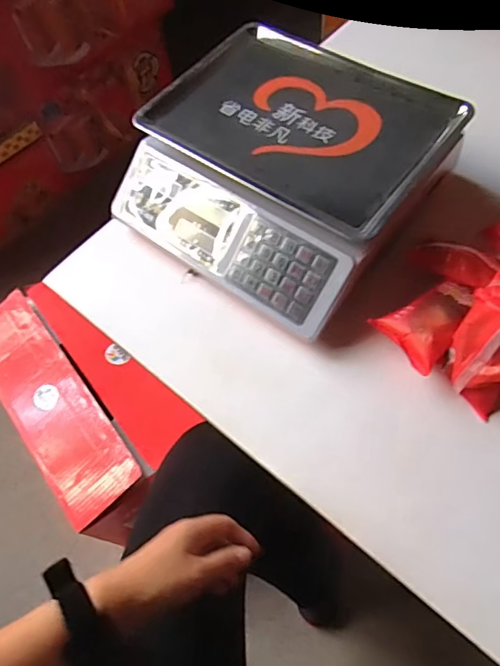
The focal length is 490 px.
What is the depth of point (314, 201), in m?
0.57
